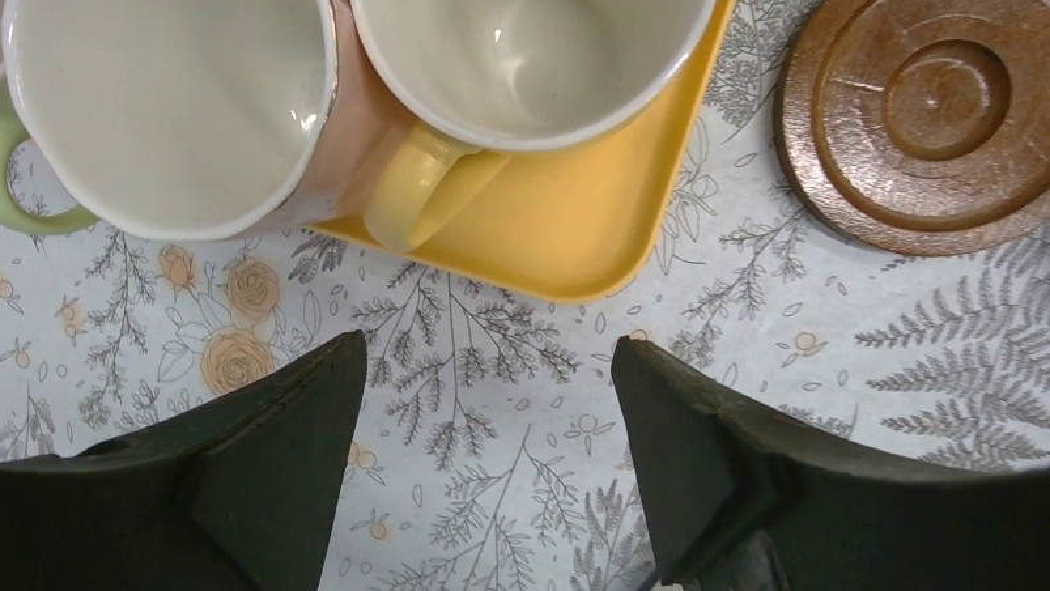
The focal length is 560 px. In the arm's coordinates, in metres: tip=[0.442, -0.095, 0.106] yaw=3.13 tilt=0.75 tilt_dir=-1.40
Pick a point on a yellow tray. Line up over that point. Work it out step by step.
Yellow tray: pixel (551, 237)
Where the gripper would land: (530, 298)
Gap right in the picture ≈ 0.009 m
Gap up in the picture ≈ 0.026 m
Picture right, in the arm's axes = (cos(yaw), sin(yaw)) = (cos(3.13), sin(3.13)) = (-1.000, 0.012)
Picture up, in the arm's axes = (-sin(yaw), cos(yaw)) = (-0.012, -1.000)
Move = gap right × picture right + gap up × picture up = 0.009 × (-1.000, 0.012) + 0.026 × (-0.012, -1.000) = (-0.009, -0.026) m
Goal = tip + move = (0.442, -0.095) + (-0.009, -0.026) = (0.433, -0.121) m
Distance to move = √((-0.009)² + (-0.026)²) = 0.028 m
Lined up to begin with (within 0.02 m)? 0.028 ≥ 0.02, so no
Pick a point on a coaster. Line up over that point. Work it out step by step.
Coaster: pixel (913, 101)
Where the gripper would land: (530, 298)
Gap right in the picture ≈ 0.137 m
Gap up in the picture ≈ 0.076 m
Picture right, in the arm's axes = (cos(yaw), sin(yaw)) = (cos(3.13), sin(3.13)) = (-1.000, 0.012)
Picture up, in the arm's axes = (-sin(yaw), cos(yaw)) = (-0.012, -1.000)
Move = gap right × picture right + gap up × picture up = 0.137 × (-1.000, 0.012) + 0.076 × (-0.012, -1.000) = (-0.138, -0.074) m
Goal = tip + move = (0.442, -0.095) + (-0.138, -0.074) = (0.304, -0.169) m
Distance to move = √((-0.138)² + (-0.074)²) = 0.157 m
Lined up to begin with (within 0.02 m)? 0.157 ≥ 0.02, so no
